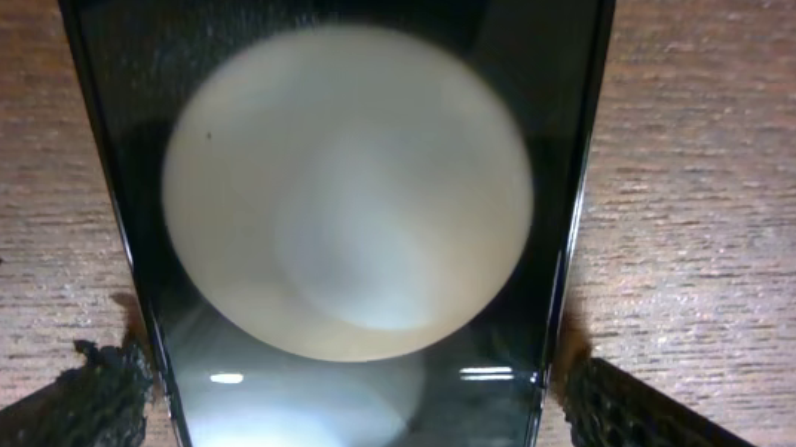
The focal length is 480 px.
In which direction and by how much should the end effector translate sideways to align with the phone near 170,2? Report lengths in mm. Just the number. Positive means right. -27
